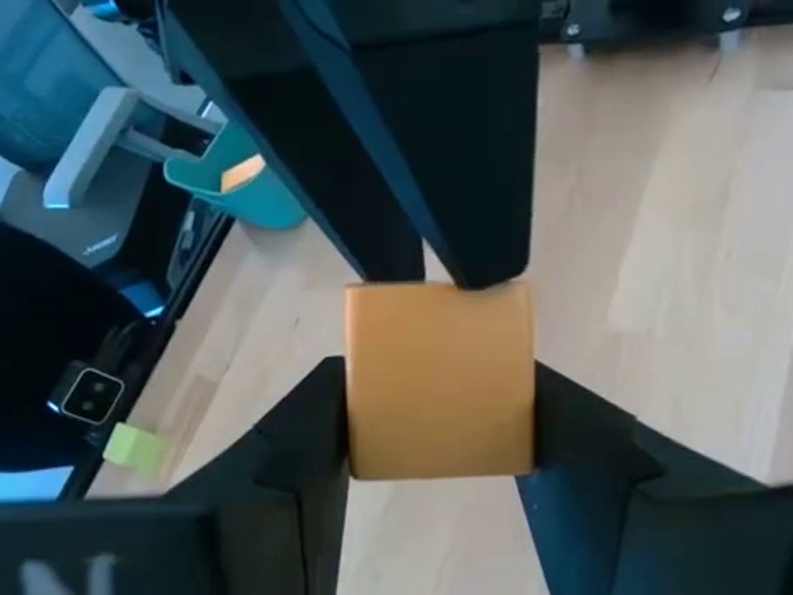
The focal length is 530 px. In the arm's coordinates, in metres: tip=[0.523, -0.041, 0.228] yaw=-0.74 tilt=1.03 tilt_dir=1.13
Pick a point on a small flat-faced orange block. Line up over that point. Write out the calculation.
Small flat-faced orange block: pixel (440, 339)
Where the gripper would land: (429, 386)
Offset right in the picture ≈ 0.010 m
Offset up in the picture ≈ -0.004 m
Picture right, in the arm's axes = (cos(yaw), sin(yaw)) = (cos(-0.74), sin(-0.74)) = (0.738, -0.674)
Picture up, in the arm's axes = (-sin(yaw), cos(yaw)) = (0.674, 0.738)
Move = offset right × picture right + offset up × picture up = 0.010 × (0.738, -0.674) + (-0.004) × (0.674, 0.738) = (0.005, -0.010) m
New position = tip + move = (0.523, -0.041) + (0.005, -0.010) = (0.528, -0.051) m
Distance to move = √(0.005² + (-0.010)²) = 0.011 m
Already lined up (within 0.02 m)? 0.011 < 0.02, so yes
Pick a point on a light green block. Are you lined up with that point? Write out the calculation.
Light green block: pixel (136, 448)
Where the gripper would land: (429, 386)
Offset right in the picture ≈ -0.335 m
Offset up in the picture ≈ 0.095 m (measured in the arm's xy plane; from this camera angle, the point appears below the landing spot)
Picture right, in the arm's axes = (cos(yaw), sin(yaw)) = (cos(-0.74), sin(-0.74)) = (0.738, -0.674)
Picture up, in the arm's axes = (-sin(yaw), cos(yaw)) = (0.674, 0.738)
Move = offset right × picture right + offset up × picture up = -0.335 × (0.738, -0.674) + 0.095 × (0.674, 0.738) = (-0.183, 0.296) m
New position = tip + move = (0.523, -0.041) + (-0.183, 0.296) = (0.340, 0.255) m
Distance to move = √((-0.183)² + 0.296²) = 0.348 m
Lined up (within 0.02 m)? 0.348 ≥ 0.02, so no
